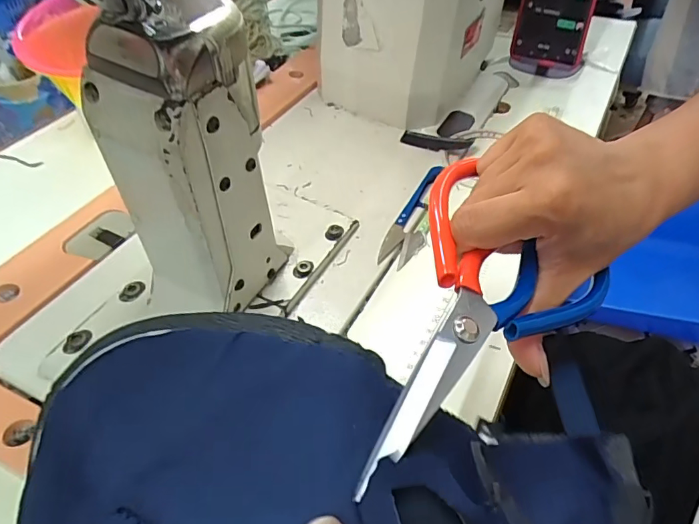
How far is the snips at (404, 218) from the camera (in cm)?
40.3
